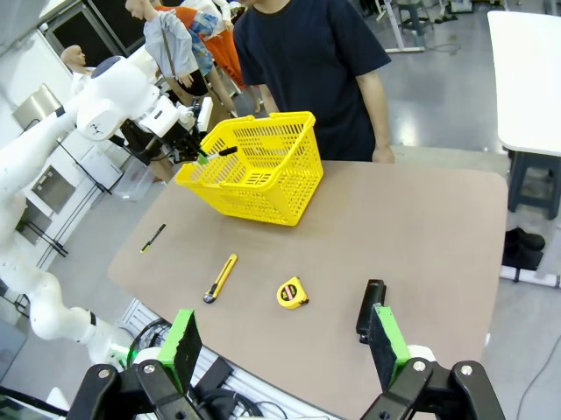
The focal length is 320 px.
what depth is point (462, 299) at
[A] 0.91 m
[B] 0.50 m
[C] 0.28 m
[D] 1.65 m
Answer:
B
Give me the direct distance from point (66, 159) to point (462, 299).
[A] 10.03 m
[B] 15.15 m
[C] 6.64 m
[D] 4.39 m
Answer:
D
Which sits closer to the camera, point (475, 321) or point (246, 283), in this frame?
[A] point (475, 321)
[B] point (246, 283)
Answer:
A
